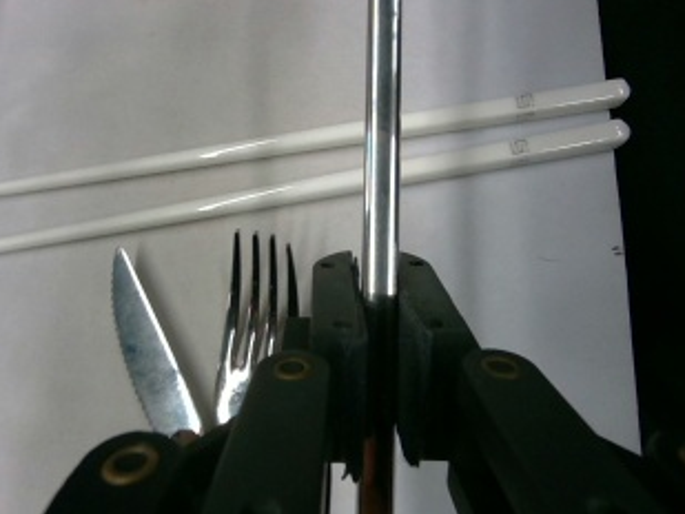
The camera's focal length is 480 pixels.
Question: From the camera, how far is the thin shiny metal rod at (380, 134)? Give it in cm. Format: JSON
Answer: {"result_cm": 9.3}

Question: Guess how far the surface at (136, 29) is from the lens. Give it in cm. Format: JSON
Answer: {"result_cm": 17.4}

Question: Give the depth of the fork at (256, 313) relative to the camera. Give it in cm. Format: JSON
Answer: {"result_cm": 14.9}

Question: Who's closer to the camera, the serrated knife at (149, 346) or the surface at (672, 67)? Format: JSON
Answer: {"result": "serrated knife at (149, 346)"}

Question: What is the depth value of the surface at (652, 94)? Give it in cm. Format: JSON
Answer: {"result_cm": 16.5}

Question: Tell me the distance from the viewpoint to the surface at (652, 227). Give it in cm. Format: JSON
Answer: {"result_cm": 16.0}

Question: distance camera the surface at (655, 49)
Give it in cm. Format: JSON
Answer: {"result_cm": 16.7}

